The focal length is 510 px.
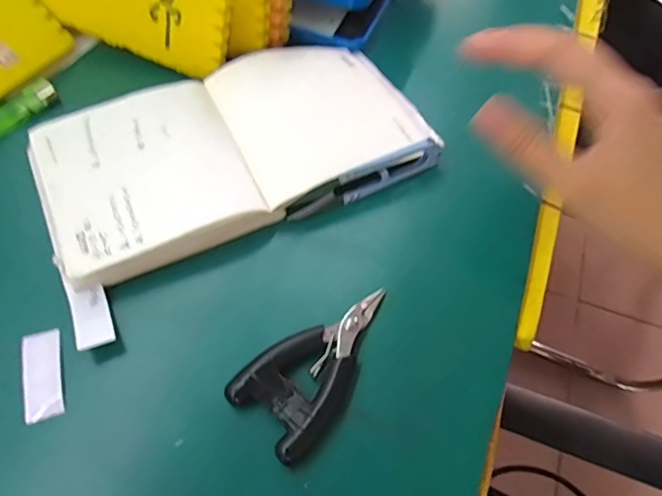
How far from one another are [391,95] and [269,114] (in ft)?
0.290

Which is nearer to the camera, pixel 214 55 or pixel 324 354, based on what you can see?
pixel 324 354

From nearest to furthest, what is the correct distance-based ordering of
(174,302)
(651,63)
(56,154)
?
(174,302), (56,154), (651,63)

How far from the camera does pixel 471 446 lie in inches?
9.83

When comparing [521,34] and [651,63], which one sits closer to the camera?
[521,34]

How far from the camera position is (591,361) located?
104.8 centimetres

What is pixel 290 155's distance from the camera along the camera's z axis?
33.0 cm

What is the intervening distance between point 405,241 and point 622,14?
92.2 centimetres

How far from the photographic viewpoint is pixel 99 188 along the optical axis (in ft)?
0.988

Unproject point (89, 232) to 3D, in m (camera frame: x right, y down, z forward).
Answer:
(-0.135, -0.009, 0.284)

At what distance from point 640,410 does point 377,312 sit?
3.295ft

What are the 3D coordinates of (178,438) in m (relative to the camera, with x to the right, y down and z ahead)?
(-0.075, 0.093, 0.248)

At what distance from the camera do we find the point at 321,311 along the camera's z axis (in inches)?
10.83

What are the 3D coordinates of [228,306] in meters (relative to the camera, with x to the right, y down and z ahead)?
(-0.057, 0.032, 0.282)

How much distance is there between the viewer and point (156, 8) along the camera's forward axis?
351mm

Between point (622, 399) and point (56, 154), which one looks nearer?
point (56, 154)

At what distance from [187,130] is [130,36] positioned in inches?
4.17

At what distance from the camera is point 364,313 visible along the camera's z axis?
0.274m

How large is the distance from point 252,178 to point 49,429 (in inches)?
6.82

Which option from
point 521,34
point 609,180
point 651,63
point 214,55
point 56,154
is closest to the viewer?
point 609,180

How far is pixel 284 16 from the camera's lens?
0.387 m

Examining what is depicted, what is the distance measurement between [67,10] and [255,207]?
0.225 m

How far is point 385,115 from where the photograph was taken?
0.350 meters
